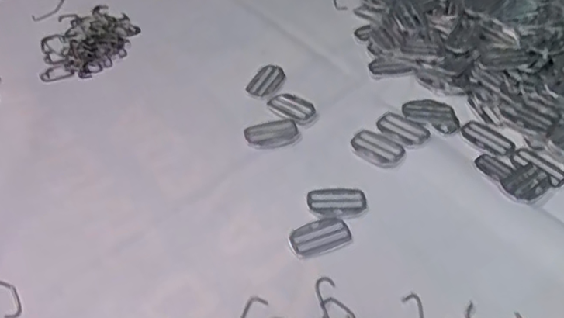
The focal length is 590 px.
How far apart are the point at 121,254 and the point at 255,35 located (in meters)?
0.275

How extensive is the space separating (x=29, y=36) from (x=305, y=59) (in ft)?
0.943

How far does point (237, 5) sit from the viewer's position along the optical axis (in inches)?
25.55

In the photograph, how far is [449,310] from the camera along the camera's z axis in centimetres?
40.1

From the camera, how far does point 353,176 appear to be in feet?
1.570

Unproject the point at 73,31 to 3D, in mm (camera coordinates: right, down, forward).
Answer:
(-212, -129, 594)

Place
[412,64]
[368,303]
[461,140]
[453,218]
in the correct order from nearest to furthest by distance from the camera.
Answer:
[368,303] < [453,218] < [461,140] < [412,64]

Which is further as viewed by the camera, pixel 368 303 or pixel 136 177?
pixel 136 177

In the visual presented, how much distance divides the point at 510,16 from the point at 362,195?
0.880ft

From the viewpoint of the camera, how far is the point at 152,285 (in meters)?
0.415

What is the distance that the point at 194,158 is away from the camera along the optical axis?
504 mm

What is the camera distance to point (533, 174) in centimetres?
47.7

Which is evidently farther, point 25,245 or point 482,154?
point 482,154

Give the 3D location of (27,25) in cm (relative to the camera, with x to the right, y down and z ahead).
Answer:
(-27.1, -14.2, 62.2)

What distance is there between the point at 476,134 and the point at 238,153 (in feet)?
0.677

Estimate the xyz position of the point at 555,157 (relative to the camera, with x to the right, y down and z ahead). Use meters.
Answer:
(0.228, -0.002, 0.494)

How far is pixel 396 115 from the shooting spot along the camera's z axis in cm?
53.0

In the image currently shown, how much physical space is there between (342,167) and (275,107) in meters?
0.091

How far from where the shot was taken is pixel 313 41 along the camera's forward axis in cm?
60.1

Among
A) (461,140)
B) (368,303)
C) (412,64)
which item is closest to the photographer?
(368,303)

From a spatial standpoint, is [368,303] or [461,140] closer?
[368,303]

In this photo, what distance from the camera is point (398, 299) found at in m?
0.409

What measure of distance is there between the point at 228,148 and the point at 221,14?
206mm
